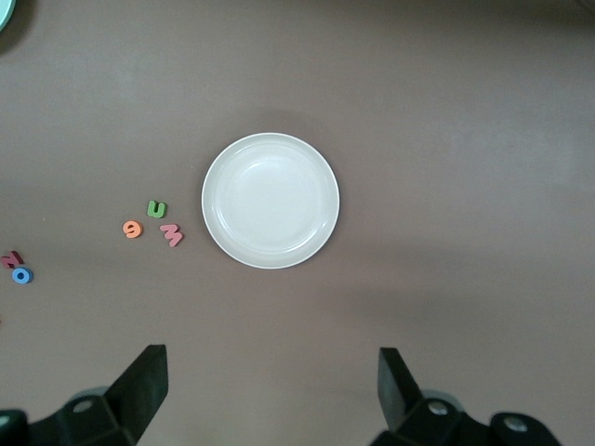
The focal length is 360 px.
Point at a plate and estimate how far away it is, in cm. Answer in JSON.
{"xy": [270, 188], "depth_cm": 53.4}
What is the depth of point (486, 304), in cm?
57.8
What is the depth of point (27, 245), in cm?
54.8
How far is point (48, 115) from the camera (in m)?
0.51
